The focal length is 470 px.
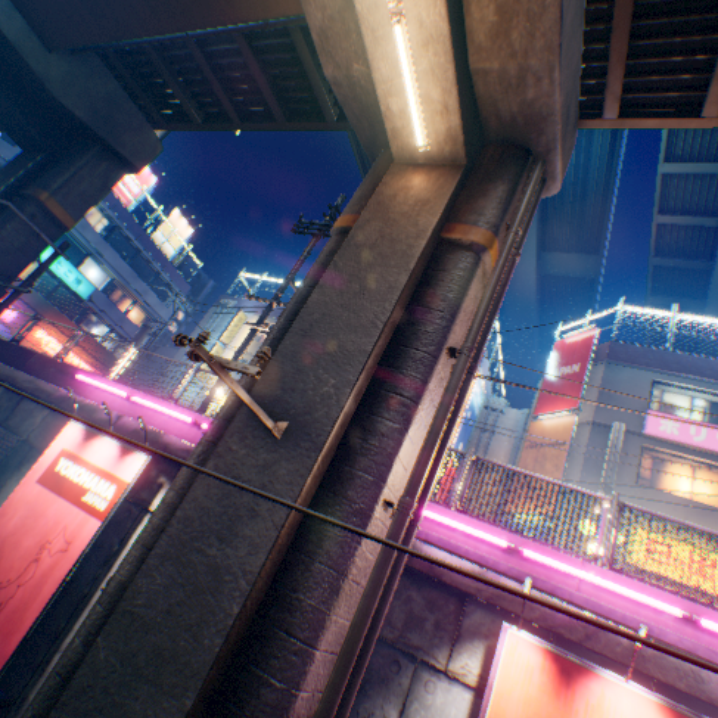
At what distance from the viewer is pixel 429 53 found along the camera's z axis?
7226mm

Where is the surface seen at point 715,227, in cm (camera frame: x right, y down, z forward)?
(2052, -759, 2663)

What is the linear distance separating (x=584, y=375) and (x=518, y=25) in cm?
1651

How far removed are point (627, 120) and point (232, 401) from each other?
31.8 ft

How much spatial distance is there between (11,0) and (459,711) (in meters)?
18.6

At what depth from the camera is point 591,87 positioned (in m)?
9.65

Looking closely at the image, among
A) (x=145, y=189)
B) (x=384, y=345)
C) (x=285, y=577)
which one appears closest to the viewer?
(x=285, y=577)

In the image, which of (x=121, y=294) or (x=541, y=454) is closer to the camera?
(x=541, y=454)

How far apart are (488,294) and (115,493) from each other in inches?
312

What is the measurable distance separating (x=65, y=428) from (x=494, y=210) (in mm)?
10217

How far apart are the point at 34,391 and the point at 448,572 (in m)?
11.3

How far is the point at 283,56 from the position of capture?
11.9 m

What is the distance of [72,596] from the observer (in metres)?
9.10

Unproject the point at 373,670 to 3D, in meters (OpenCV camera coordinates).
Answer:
(0.22, 4.49, 7.12)

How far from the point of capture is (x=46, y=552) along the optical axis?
29.5 ft

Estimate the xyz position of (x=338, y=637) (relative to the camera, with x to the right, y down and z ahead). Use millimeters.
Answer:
(-252, 3411, 6014)

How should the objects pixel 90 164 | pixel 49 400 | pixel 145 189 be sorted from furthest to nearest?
pixel 145 189
pixel 90 164
pixel 49 400

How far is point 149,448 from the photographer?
4.22 meters

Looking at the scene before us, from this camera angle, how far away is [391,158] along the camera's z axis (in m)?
10.00

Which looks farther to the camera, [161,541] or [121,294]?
[121,294]

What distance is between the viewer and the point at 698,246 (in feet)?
92.4

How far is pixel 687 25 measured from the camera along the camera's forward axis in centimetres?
807

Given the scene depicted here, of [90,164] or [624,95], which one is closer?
[624,95]
